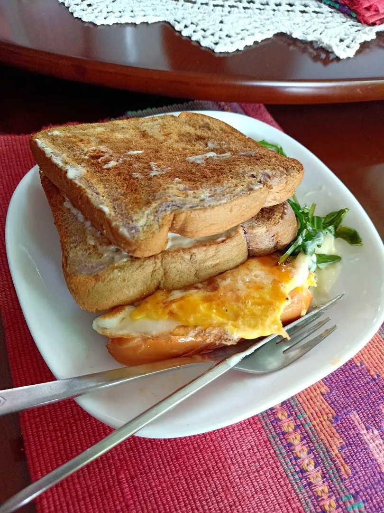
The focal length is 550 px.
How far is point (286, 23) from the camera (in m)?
0.363
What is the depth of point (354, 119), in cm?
37.0
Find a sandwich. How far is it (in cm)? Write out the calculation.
Position in the image: (179, 233)
Edge pixels: (33, 154), (309, 287)
Apparent size = √((309 − 33)² + (287 − 154)²) = 306 px
True size ≈ 13.5 cm
Depth = focal length × true size ÷ apparent size = 550 × 13.5 ÷ 306 = 24.3 cm
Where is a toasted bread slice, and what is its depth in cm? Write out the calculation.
Position in the image: (164, 176)
Edge pixels: (41, 168), (299, 183)
Apparent size = √((299 − 41)² + (183 − 168)²) = 258 px
True size ≈ 11.8 cm
Depth = focal length × true size ÷ apparent size = 550 × 11.8 ÷ 258 = 25.2 cm
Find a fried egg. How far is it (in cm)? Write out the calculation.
Position in the image: (222, 302)
Edge pixels: (94, 327), (314, 284)
Apparent size = √((314 − 94)² + (327 − 284)²) = 224 px
True size ≈ 9.5 cm
Depth = focal length × true size ÷ apparent size = 550 × 9.5 ÷ 224 = 23.3 cm
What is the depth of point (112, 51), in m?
0.326
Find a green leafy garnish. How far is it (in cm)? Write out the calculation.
Position in the image: (317, 234)
Edge pixels: (286, 248), (355, 230)
Apparent size = √((355 − 286)² + (248 − 230)²) = 71 px
True size ≈ 3.6 cm
Depth = focal length × true size ÷ apparent size = 550 × 3.6 ÷ 71 = 27.9 cm
